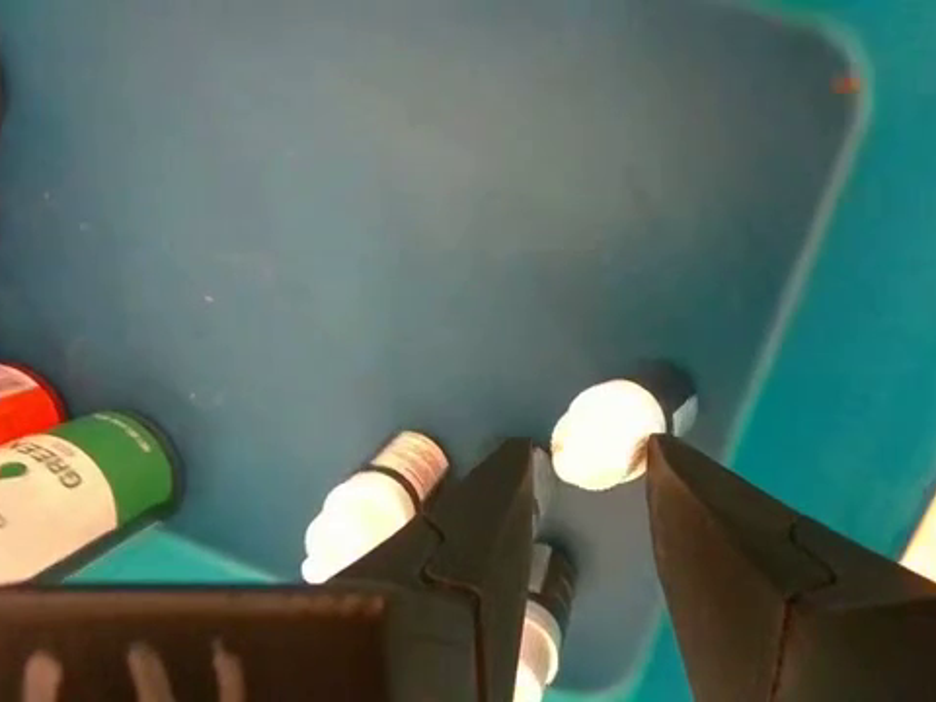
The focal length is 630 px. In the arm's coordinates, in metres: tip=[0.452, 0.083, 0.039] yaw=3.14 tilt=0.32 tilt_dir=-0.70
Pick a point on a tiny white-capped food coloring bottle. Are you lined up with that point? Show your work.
Tiny white-capped food coloring bottle: at (605, 433)
Where the gripper would land: (594, 466)
Error right in the image ≈ 0.001 m
Error up in the image ≈ 0.006 m
Image right, in the arm's axes = (cos(yaw), sin(yaw)) = (cos(3.14), sin(3.14)) = (-1.000, 0.002)
Image up, in the arm's axes = (-sin(yaw), cos(yaw)) = (-0.002, -1.000)
Move = error right × image right + error up × image up = 0.001 × (-1.000, 0.002) + 0.006 × (-0.002, -1.000) = (-0.001, -0.006) m
New position = tip + move = (0.452, 0.083) + (-0.001, -0.006) = (0.451, 0.077) m
Length of the move = √((-0.001)² + (-0.006)²) = 0.006 m
Lined up (within 0.02 m)? 0.006 < 0.02, so yes
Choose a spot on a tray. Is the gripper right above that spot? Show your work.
Tray: at (492, 215)
Where the gripper would land: (594, 466)
Error right in the image ≈ -0.029 m
Error up in the image ≈ 0.046 m
Image right, in the arm's axes = (cos(yaw), sin(yaw)) = (cos(3.14), sin(3.14)) = (-1.000, 0.002)
Image up, in the arm's axes = (-sin(yaw), cos(yaw)) = (-0.002, -1.000)
Move = error right × image right + error up × image up = -0.029 × (-1.000, 0.002) + 0.046 × (-0.002, -1.000) = (0.029, -0.046) m
New position = tip + move = (0.452, 0.083) + (0.029, -0.046) = (0.481, 0.037) m
Length of the move = √(0.029² + (-0.046)²) = 0.054 m
Lined up (within 0.02 m)? 0.054 ≥ 0.02, so no
